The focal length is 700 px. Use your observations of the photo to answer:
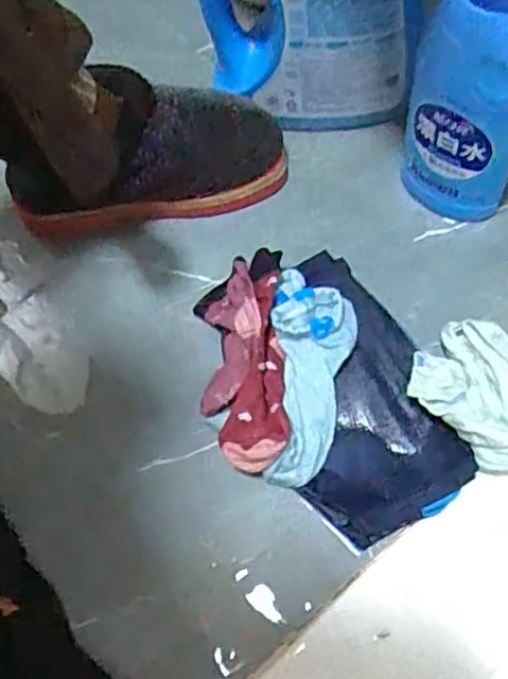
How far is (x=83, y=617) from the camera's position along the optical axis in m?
0.499

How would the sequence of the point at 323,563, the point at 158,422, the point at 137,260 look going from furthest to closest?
the point at 137,260
the point at 158,422
the point at 323,563

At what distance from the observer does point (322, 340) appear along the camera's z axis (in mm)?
525

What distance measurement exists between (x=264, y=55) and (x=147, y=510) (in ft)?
1.246

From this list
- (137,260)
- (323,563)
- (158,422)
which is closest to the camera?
(323,563)

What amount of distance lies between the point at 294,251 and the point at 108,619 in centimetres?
32.6

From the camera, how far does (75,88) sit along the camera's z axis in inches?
18.64

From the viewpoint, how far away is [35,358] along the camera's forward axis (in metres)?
0.610

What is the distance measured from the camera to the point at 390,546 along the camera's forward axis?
0.490 meters

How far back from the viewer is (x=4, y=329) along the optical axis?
24.22 inches

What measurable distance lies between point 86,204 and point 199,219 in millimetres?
95

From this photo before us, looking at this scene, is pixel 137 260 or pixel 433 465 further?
pixel 137 260

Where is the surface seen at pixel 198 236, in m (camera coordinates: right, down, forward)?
(-0.047, -0.089, 0.610)

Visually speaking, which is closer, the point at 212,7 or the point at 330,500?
the point at 330,500

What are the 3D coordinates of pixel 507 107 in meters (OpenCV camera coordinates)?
(0.175, -0.160, 0.485)

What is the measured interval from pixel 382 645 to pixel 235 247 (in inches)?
13.32

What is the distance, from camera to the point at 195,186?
61.0cm

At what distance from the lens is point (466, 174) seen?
1.776 ft

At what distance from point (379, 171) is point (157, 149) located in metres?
0.196

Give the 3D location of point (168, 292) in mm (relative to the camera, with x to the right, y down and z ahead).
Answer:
(-72, -40, 597)

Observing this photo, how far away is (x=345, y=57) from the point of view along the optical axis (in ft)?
1.866

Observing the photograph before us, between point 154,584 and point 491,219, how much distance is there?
1.314ft

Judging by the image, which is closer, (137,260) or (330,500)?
(330,500)
